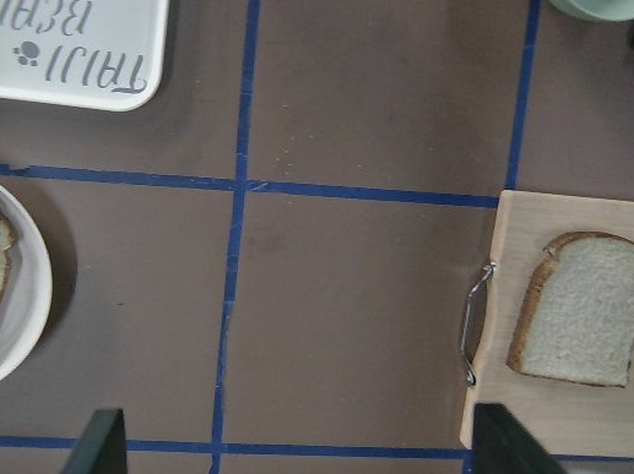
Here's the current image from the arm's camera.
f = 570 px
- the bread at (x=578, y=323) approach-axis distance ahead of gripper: 32.8 centimetres
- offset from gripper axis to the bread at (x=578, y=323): right 26.9 centimetres / down 7.5 centimetres
